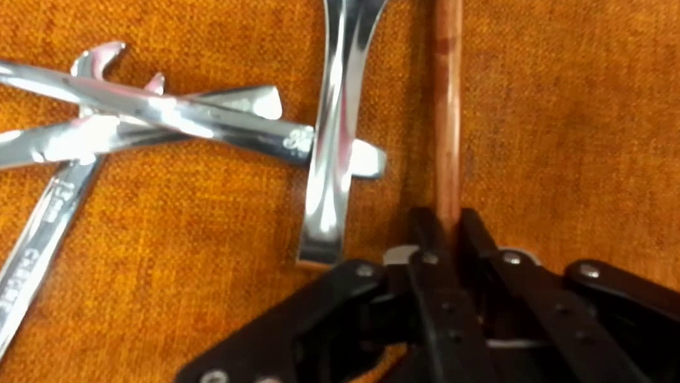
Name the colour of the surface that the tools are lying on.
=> Brownish orange
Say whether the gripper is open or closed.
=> The gripper looks mostly closed, with its fingers close together around a thin brown rod.
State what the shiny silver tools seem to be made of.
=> Metal
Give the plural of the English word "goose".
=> Geese
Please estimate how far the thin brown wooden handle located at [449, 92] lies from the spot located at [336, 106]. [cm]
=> approx. 3.9 centimetres
